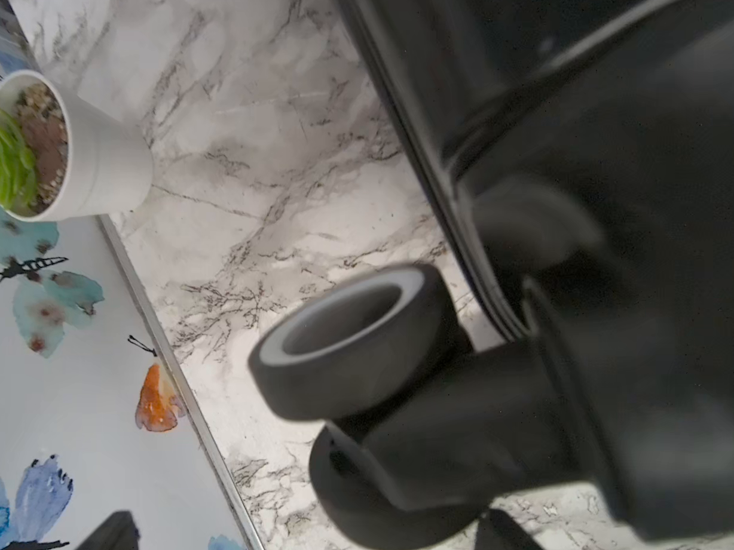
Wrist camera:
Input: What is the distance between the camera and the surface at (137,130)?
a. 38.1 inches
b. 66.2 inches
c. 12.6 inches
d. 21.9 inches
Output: c. 12.6 inches
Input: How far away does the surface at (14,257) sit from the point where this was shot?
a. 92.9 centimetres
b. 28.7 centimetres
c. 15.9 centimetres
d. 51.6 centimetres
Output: b. 28.7 centimetres
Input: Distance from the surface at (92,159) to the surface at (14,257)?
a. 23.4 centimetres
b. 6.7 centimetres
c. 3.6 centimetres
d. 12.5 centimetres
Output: d. 12.5 centimetres
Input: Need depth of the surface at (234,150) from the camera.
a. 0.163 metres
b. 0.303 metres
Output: b. 0.303 metres
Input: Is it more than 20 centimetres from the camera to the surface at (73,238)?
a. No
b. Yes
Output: b. Yes
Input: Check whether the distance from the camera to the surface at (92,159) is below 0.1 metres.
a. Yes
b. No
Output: b. No
